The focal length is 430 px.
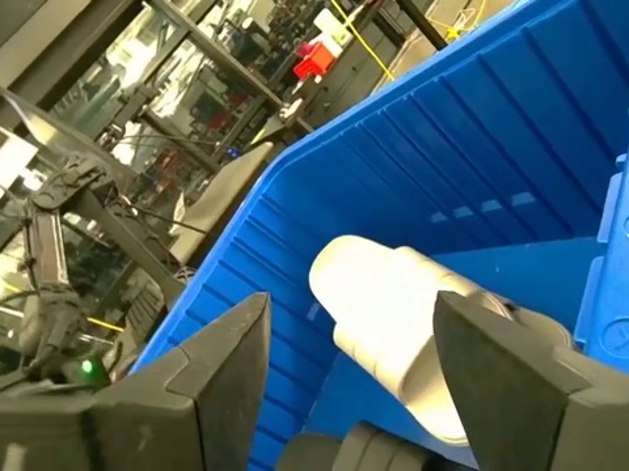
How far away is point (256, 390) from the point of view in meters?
0.087

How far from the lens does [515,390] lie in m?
0.070

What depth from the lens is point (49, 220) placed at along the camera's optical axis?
0.609 metres

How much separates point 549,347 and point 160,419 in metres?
0.063

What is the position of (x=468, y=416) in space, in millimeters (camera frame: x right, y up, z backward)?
(32, -38, -89)

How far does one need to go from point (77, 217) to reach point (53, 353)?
0.296 metres

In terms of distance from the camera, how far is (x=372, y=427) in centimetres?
32.4

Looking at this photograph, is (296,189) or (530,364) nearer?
(530,364)

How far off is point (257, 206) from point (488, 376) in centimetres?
42.7

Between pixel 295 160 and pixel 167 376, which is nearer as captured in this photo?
pixel 167 376

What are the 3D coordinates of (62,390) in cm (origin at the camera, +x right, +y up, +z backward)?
(-27.9, -17.2, -46.0)

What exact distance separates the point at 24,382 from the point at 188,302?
20.1 cm

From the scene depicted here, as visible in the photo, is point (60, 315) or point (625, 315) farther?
point (60, 315)

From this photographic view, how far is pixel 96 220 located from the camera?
658 millimetres

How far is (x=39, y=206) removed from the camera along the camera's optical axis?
612 millimetres

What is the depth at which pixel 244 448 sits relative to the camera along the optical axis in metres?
0.081

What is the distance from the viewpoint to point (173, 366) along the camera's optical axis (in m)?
0.067
